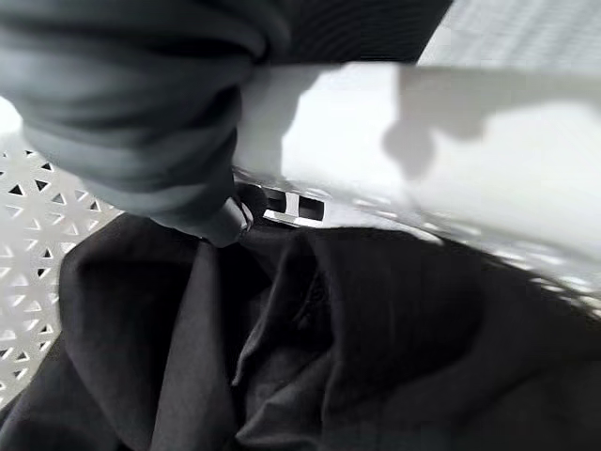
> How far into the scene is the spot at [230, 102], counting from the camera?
around 6.1 centimetres
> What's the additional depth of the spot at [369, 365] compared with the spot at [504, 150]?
around 2.7 centimetres
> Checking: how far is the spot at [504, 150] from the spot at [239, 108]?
around 5.1 centimetres
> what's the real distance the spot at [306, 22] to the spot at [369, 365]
around 8.7 centimetres
